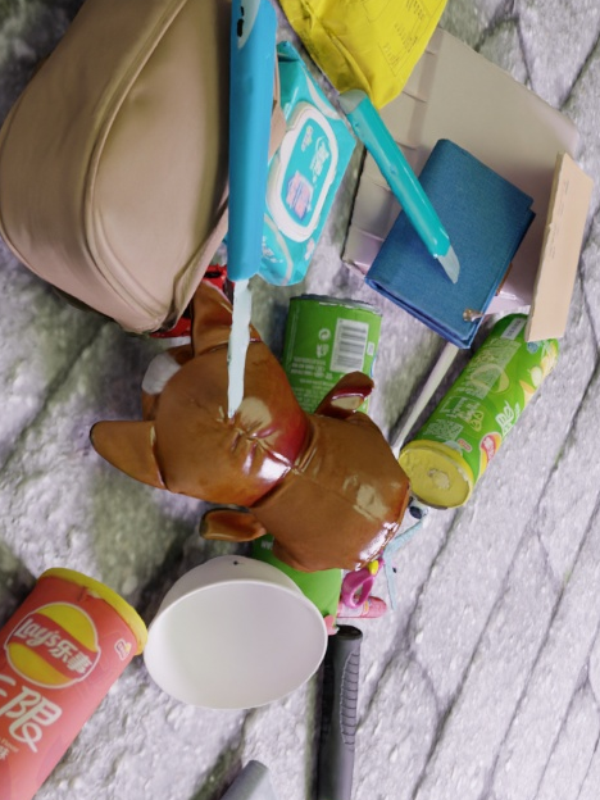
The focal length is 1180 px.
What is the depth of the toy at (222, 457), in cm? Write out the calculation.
Edges: (154, 358), (392, 537)
Actual size across the view ≈ 18.4 cm
Size in the image = sqrt((392 - 154)^2 + (537 - 358)^2) = 298 px
Distance from the camera = focal length * actual size / size in the image = 1180 * 18.4 / 298 = 72.9 cm
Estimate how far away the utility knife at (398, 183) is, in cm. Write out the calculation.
Edges: (345, 90), (458, 279)
Actual size across the view ≈ 16.0 cm
Size in the image = sqrt((458 - 345)^2 + (279 - 90)^2) = 220 px
Distance from the camera = focal length * actual size / size in the image = 1180 * 16.0 / 220 = 85.8 cm
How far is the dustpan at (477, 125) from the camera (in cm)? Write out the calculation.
Edges: (453, 35), (360, 274)
Actual size across the view ≈ 22.2 cm
Size in the image = sqrt((453 - 360)^2 + (274 - 35)^2) = 256 px
Distance from the camera = focal length * actual size / size in the image = 1180 * 22.2 / 256 = 102.3 cm
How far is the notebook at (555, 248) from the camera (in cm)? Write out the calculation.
Edges: (572, 158), (536, 341)
Actual size across the view ≈ 15.9 cm
Size in the image = sqrt((572 - 536)^2 + (341 - 158)^2) = 187 px
Distance from the camera = focal length * actual size / size in the image = 1180 * 15.9 / 187 = 100.3 cm
